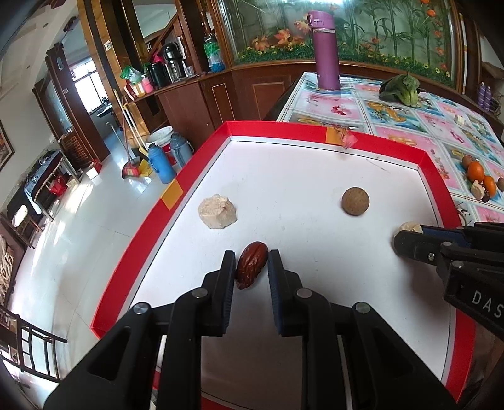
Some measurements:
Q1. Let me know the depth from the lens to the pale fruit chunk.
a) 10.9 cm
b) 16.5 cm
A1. a) 10.9 cm

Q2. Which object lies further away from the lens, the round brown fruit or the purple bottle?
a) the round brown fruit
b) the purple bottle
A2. b) the purple bottle

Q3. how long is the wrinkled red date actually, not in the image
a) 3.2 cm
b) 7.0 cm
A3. a) 3.2 cm

